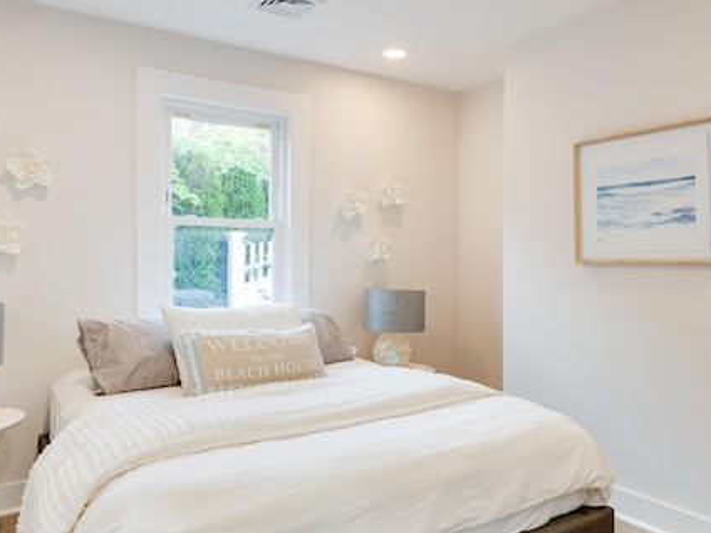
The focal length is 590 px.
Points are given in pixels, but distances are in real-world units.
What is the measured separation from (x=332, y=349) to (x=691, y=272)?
1.79m

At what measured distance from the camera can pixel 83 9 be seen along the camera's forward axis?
3.08m

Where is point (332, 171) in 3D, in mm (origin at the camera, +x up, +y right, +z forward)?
(627, -144, 3895)

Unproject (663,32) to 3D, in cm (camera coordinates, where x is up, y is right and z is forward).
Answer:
(109, 143, 266)

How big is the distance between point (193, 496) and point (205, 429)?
0.40m

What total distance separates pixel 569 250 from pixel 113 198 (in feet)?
8.09

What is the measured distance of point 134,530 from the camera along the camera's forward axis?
4.43ft

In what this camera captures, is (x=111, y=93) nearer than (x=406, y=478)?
No

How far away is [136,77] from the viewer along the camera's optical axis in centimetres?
326

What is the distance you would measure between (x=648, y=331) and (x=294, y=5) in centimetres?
235

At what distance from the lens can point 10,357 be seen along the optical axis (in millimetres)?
2959

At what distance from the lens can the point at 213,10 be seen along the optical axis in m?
3.05

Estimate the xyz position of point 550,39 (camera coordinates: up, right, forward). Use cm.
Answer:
(126, 108, 320)

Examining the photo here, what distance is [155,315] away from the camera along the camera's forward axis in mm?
3297

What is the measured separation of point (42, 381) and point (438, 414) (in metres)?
2.07

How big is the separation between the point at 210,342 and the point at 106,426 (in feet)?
2.23

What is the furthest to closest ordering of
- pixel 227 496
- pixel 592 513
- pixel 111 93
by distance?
pixel 111 93, pixel 592 513, pixel 227 496

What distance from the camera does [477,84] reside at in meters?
4.23

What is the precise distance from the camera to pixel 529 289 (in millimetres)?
3357

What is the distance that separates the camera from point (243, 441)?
5.97 feet

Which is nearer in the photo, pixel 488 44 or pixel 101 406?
pixel 101 406

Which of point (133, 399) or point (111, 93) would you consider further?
point (111, 93)

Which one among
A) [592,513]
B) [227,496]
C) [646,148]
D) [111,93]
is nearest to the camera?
[227,496]
